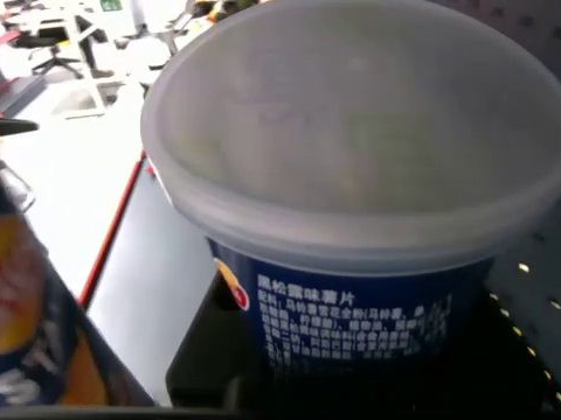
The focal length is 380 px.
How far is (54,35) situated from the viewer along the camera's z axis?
2981 millimetres

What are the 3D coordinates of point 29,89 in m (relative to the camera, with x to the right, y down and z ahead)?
(-1.905, -0.920, 2.978)

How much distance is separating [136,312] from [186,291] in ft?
0.15

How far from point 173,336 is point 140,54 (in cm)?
381.2

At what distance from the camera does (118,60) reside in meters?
3.42

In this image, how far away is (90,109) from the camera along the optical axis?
2865 millimetres

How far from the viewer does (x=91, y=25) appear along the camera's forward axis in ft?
10.48

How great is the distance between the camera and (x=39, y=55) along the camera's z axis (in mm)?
3173

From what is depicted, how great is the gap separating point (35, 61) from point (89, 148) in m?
1.44

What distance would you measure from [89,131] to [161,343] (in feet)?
8.69

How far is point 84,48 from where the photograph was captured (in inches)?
123.49

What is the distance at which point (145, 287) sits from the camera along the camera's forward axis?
357 millimetres

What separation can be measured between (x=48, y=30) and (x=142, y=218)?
327.8 centimetres

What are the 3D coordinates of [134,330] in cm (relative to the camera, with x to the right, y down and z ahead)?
(-12.0, 10.0, 32.0)

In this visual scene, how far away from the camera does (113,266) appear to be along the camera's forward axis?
38.2 cm

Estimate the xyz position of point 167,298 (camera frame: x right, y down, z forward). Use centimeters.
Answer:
(-10.0, 7.9, 34.5)

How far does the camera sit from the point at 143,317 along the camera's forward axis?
12.96 inches

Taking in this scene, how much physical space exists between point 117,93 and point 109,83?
12.3 centimetres
